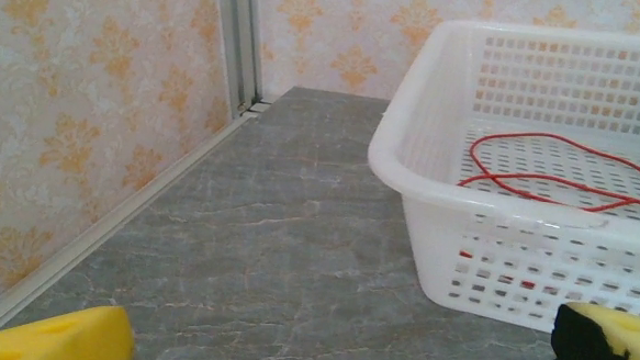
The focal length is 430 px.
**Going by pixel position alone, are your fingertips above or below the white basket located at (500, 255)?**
Below.

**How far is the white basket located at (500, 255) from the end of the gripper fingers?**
Roughly 12.7 cm.

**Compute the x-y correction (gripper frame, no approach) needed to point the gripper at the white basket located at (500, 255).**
Right 7.3 cm and down 4.9 cm.

